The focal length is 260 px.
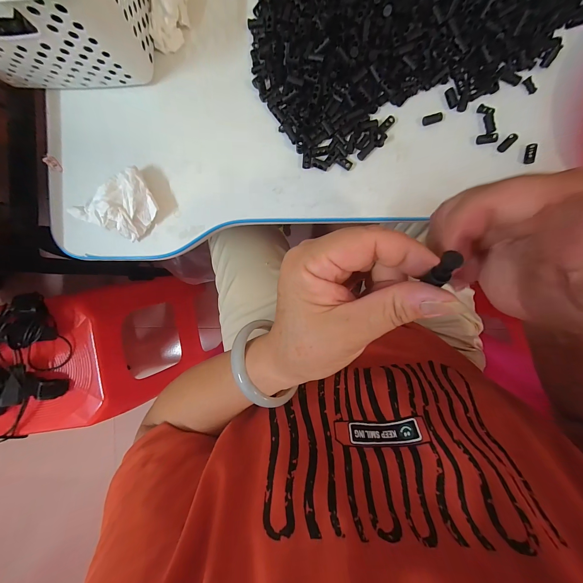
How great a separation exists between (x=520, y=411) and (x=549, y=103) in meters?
0.313

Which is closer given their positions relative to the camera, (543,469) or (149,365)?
(543,469)

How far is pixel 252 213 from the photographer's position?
0.978 feet

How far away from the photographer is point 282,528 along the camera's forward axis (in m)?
0.163

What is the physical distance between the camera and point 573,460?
0.631ft

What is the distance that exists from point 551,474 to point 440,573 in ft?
0.356

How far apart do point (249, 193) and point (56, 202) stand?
0.745ft

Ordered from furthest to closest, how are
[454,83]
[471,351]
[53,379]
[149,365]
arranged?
[149,365], [53,379], [471,351], [454,83]

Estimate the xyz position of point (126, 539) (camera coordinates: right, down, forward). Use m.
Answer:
(-0.116, 0.173, 0.181)

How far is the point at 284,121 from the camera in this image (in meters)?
0.283

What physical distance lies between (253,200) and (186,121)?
120 millimetres

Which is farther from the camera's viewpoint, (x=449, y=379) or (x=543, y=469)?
(x=449, y=379)

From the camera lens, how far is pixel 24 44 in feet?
0.765

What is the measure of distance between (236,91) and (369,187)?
18.4 centimetres

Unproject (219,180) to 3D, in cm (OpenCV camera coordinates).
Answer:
(-8.4, -12.8, 30.0)

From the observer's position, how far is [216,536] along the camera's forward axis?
16.6 centimetres

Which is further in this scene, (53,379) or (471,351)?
(53,379)

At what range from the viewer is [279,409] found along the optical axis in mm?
236

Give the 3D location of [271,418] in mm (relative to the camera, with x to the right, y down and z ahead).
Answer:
(-18, 115, 233)

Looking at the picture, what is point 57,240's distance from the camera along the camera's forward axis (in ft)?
0.999

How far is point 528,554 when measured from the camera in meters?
0.142

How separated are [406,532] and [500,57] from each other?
1.412 feet

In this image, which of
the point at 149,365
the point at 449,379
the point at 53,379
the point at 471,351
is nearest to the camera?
the point at 449,379
